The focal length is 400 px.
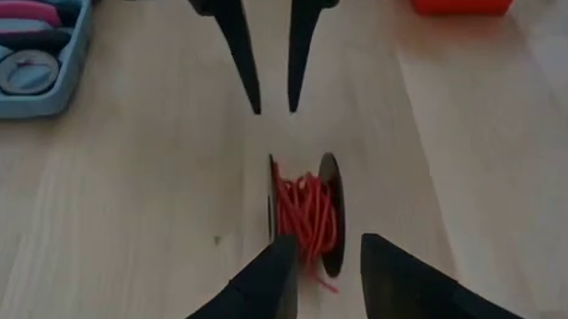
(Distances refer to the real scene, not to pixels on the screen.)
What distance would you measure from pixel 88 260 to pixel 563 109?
372 millimetres

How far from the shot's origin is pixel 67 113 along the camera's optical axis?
29.2 cm

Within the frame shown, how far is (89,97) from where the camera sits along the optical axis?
0.989 feet

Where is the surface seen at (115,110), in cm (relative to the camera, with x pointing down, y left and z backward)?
(-3.6, 12.3, -29.6)

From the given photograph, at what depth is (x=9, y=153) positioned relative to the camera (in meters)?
0.269

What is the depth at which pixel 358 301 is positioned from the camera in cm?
22.2

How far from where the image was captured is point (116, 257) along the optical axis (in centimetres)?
23.1

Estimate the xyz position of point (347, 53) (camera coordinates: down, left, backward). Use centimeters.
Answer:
(-9.1, -5.5, -34.6)

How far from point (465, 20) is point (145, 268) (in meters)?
0.359

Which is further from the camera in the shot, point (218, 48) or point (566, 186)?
point (218, 48)

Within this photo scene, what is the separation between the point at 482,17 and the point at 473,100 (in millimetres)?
120

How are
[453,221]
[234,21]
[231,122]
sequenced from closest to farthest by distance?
[234,21] < [453,221] < [231,122]

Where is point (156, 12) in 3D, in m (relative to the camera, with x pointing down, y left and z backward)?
(-0.130, 0.114, -0.363)

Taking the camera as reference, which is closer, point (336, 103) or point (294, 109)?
point (294, 109)

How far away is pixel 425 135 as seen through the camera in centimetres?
29.7

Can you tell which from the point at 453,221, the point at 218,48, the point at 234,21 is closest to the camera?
the point at 234,21

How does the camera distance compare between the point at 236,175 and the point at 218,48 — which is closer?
the point at 236,175

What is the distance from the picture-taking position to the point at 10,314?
210 millimetres

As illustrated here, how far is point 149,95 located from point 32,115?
0.079m

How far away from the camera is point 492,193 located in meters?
0.270

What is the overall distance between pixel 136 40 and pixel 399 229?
260 millimetres

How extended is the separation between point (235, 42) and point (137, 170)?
0.364 ft

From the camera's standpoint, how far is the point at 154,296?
21.9 centimetres
